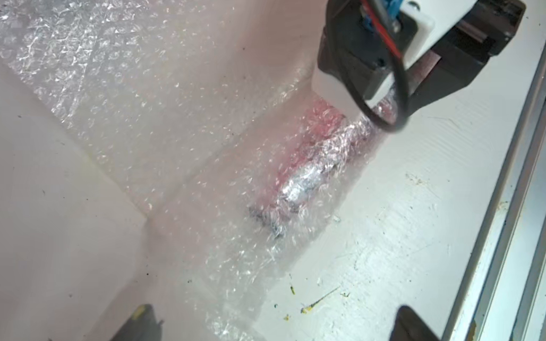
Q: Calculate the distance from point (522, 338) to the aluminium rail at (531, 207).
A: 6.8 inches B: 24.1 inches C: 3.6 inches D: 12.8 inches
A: C
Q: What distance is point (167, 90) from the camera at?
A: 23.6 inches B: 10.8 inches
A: B
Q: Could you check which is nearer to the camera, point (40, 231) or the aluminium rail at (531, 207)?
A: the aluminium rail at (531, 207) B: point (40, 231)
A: B
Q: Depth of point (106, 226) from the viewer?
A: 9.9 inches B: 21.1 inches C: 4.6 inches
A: A
